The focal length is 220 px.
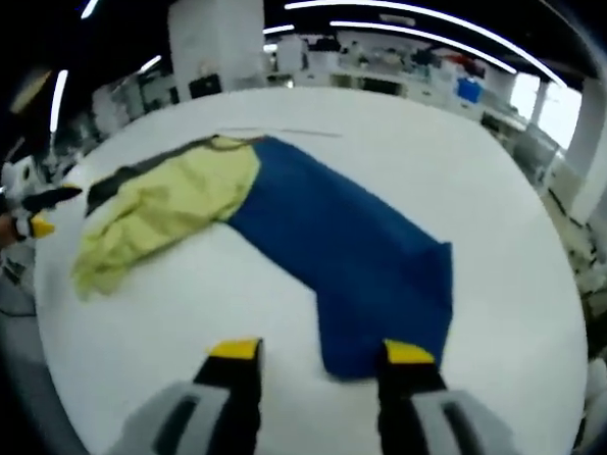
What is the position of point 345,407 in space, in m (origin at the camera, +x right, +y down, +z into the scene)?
(0.023, 0.106, 0.092)

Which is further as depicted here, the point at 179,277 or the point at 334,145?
the point at 334,145

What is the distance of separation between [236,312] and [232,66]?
9.750 feet

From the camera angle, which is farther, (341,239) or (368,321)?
(341,239)

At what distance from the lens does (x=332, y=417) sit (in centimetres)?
8.7

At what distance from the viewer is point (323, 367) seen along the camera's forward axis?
0.11 meters

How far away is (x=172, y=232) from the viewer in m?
0.19

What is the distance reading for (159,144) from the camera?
460 mm

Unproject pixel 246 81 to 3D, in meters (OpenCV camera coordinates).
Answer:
(-0.786, -1.964, 2.304)

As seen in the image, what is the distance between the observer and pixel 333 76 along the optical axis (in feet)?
6.09

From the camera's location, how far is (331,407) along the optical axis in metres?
0.09

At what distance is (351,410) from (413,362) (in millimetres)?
56

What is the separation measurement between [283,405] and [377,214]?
0.18 m

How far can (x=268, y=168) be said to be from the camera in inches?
10.60

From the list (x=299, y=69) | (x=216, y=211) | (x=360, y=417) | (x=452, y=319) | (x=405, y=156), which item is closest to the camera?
(x=360, y=417)

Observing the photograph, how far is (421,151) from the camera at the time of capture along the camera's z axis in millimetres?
318

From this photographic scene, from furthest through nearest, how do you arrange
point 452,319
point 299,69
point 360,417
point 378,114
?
point 299,69 > point 378,114 > point 452,319 > point 360,417

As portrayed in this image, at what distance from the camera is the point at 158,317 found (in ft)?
0.45

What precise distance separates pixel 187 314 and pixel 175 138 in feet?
1.69

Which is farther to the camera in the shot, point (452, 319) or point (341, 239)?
point (341, 239)

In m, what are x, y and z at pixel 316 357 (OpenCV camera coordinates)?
(0.007, 0.082, 0.117)

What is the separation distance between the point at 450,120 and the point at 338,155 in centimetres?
54.6

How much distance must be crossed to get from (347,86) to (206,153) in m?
2.66
